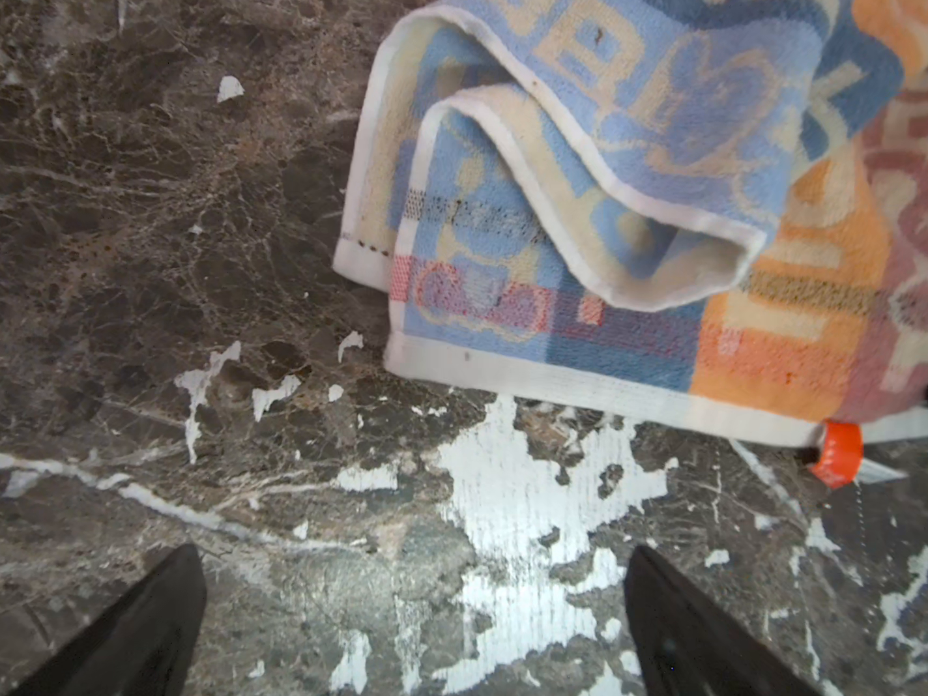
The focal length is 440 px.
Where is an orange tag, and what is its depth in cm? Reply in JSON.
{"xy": [841, 458], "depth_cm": 17.4}
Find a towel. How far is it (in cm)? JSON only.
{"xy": [667, 221], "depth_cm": 15.3}
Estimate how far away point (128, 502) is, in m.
0.17
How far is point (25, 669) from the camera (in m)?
0.16
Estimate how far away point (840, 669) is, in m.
0.19
